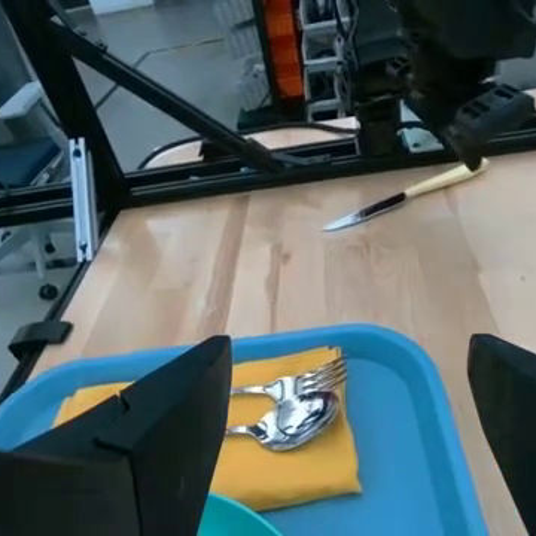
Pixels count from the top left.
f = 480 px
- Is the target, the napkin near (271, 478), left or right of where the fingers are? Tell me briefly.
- From what I can see, left.
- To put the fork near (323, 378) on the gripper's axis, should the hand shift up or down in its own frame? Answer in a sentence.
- Shift down.
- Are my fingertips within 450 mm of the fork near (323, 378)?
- yes
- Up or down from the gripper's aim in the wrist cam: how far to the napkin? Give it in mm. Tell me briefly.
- Estimate: 181 mm down.
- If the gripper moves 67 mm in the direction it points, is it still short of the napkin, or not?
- yes
